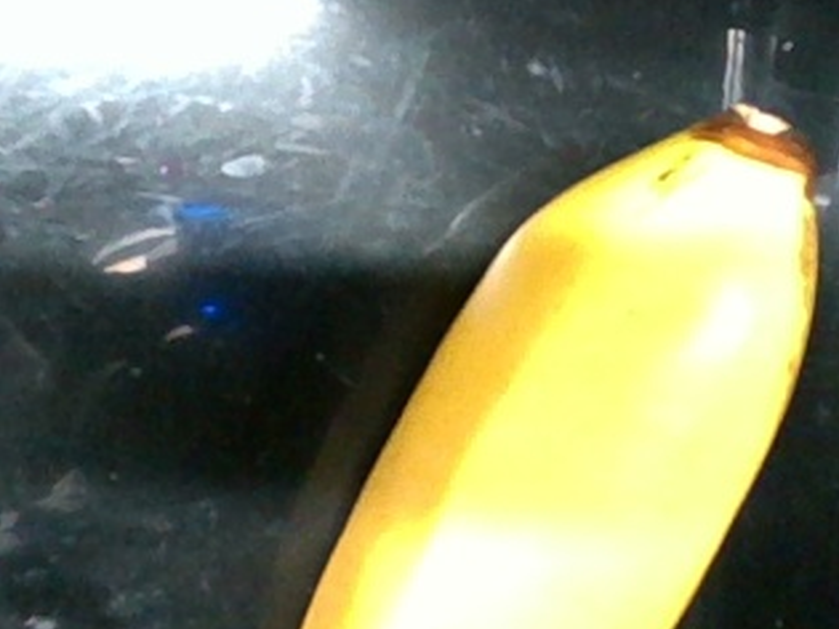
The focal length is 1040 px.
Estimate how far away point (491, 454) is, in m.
0.106
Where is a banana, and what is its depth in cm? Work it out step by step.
Pixel: (539, 526)
Opposite edges: (374, 470), (678, 625)
Span in pixels = sqrt((678 - 374)^2 + (625 - 470)^2) = 341 px
Real span ≈ 3.8 cm
Distance from the camera = focal length * real span / span in pixels = 1040 * 3.8 / 341 = 11.6 cm
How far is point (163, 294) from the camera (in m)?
0.135
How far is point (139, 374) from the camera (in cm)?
13.6
